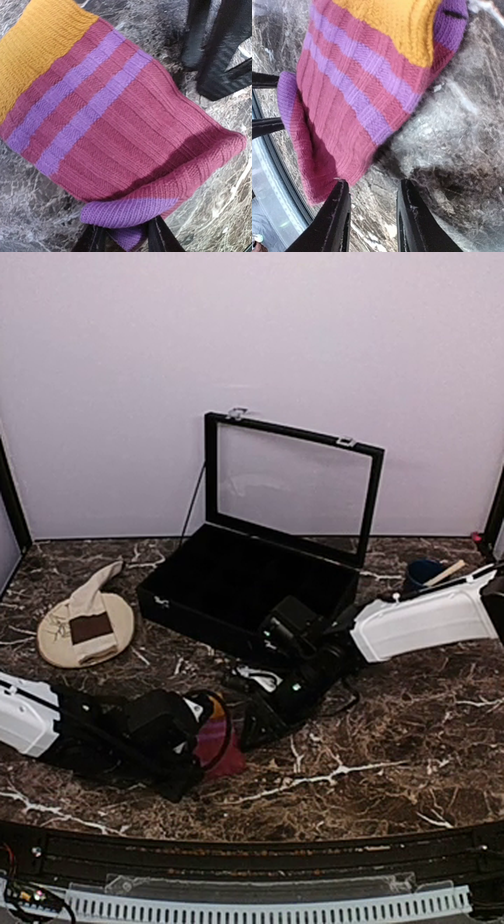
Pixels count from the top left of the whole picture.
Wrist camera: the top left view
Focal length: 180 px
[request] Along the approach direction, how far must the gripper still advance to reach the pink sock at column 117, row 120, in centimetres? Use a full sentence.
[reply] Moving straight along its axis, the tool tip reaches the level of the pink sock at column 117, row 120 after 2.1 cm.
